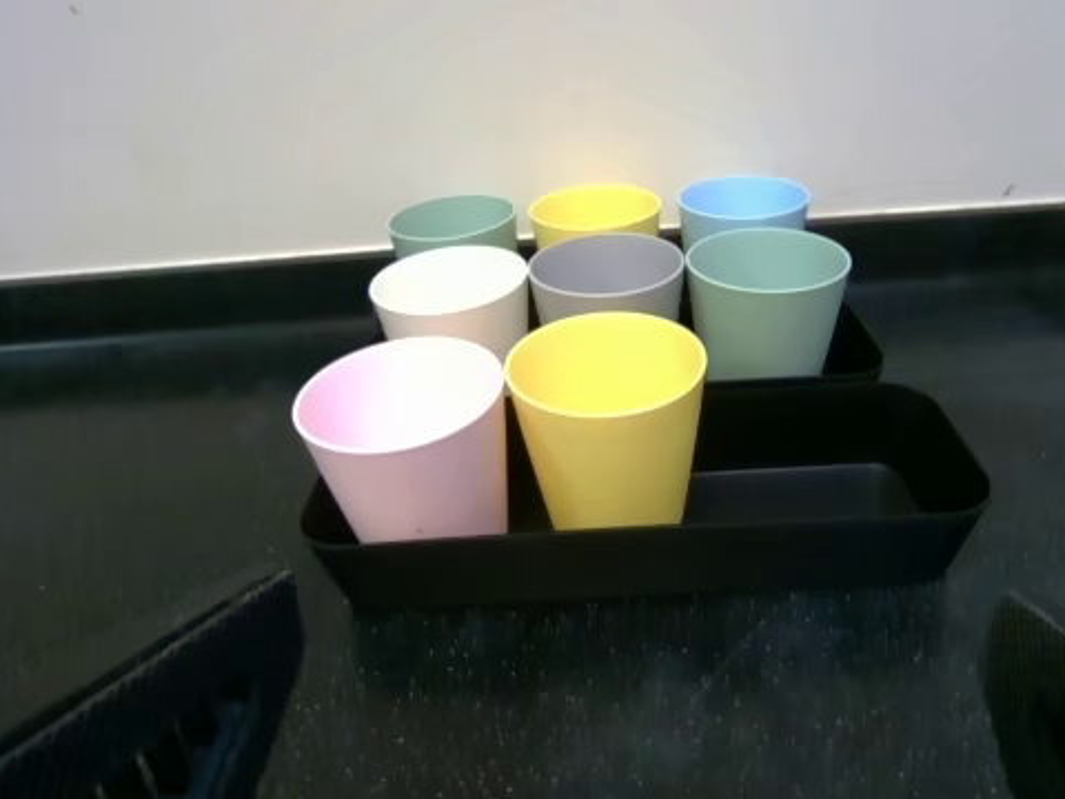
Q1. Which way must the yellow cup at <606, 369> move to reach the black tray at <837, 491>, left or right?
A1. right

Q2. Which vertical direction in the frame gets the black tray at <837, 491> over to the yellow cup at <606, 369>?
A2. up

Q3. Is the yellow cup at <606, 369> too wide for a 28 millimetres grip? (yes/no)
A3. yes

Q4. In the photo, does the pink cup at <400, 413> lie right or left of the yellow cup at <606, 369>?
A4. left

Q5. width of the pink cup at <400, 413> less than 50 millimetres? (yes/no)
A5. no

